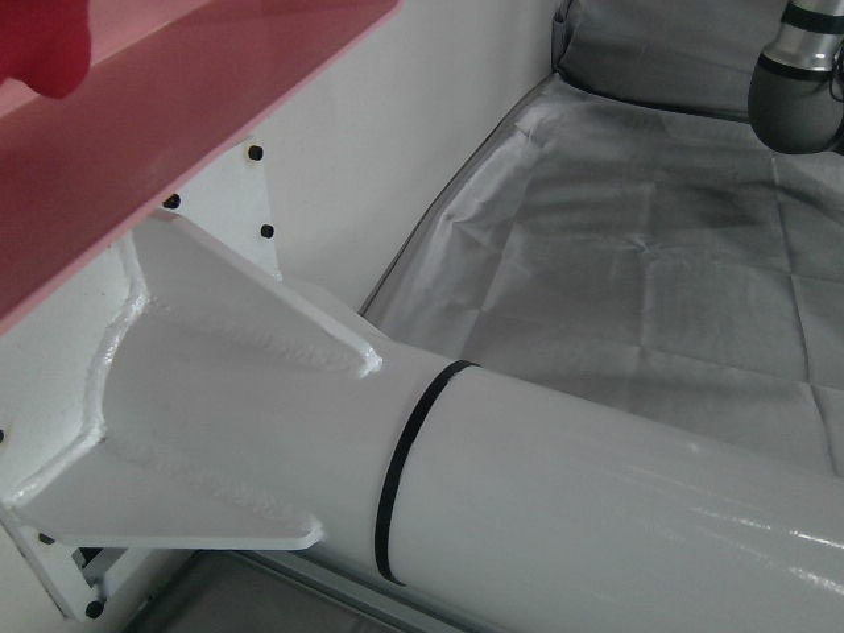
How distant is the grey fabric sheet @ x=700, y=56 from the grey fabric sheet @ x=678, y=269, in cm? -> 64.7
